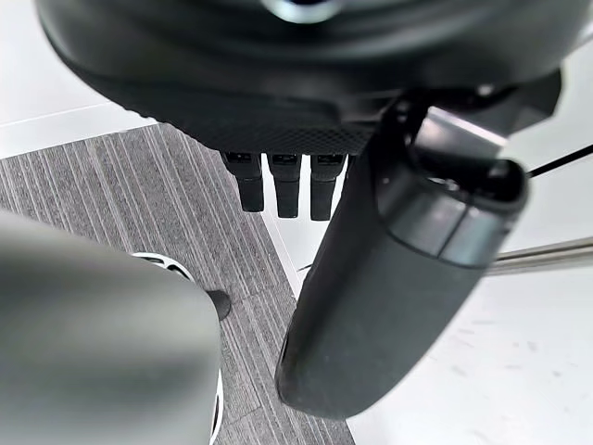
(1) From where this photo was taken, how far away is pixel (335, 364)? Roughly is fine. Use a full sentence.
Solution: In camera coordinates, pixel (335, 364) has a depth of 60mm.
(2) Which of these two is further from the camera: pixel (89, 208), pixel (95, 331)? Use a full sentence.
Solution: Of the pair pixel (89, 208) and pixel (95, 331), the one farther out is pixel (89, 208).
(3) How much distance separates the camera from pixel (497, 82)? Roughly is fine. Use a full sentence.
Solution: Measured from the camera, pixel (497, 82) is 42mm away.
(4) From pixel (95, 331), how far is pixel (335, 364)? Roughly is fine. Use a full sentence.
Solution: A string stretched from pixel (95, 331) to pixel (335, 364) would measure 59mm.
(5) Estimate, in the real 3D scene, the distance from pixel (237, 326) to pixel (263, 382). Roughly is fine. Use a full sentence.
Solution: Pixel (237, 326) and pixel (263, 382) sit about 125mm from each other.
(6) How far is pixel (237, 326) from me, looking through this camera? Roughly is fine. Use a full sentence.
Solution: Pixel (237, 326) appears at a camera distance of 577mm.
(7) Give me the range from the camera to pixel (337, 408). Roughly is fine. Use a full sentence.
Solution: Pixel (337, 408) is at a depth of 70mm.
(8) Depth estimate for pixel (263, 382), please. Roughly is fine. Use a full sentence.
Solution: The distance from the camera to pixel (263, 382) is 569mm.
